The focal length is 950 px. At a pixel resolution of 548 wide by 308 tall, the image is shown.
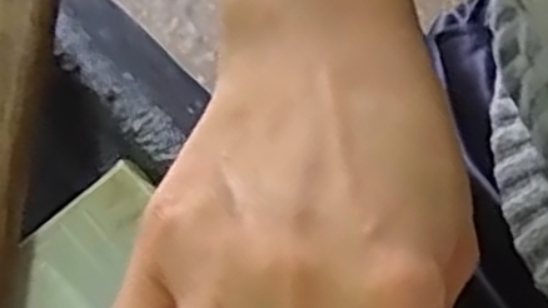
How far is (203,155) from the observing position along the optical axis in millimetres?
234

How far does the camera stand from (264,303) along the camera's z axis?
0.209 m

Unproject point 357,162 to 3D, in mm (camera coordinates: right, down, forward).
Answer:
(19, 2, 215)

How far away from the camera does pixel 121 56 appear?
345 millimetres

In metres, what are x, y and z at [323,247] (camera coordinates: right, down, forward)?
(0.011, 0.020, 0.207)

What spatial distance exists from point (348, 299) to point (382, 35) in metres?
0.069

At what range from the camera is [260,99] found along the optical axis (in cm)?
23.4

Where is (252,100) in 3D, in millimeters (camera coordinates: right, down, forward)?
(-5, -13, 235)

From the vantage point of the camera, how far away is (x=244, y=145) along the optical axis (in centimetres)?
22.9

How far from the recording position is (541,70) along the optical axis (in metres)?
0.302

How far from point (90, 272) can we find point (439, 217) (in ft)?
0.364

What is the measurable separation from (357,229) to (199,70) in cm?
100.1

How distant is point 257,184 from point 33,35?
0.379 ft

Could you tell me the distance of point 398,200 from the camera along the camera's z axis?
211mm

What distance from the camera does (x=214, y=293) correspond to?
0.214 m

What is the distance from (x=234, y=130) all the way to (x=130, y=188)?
0.065 meters

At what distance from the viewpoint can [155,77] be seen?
0.354 m
